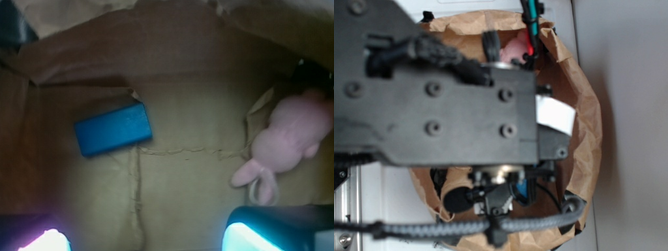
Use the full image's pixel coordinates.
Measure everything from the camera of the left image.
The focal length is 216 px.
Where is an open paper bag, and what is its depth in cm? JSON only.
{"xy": [155, 31], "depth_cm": 16.5}
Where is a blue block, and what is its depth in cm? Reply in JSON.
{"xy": [114, 128], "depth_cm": 20.5}
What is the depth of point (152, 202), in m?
0.210
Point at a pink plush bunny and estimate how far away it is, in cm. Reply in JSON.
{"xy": [288, 142], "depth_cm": 16.7}
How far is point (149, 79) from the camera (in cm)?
21.1
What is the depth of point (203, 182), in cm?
21.1
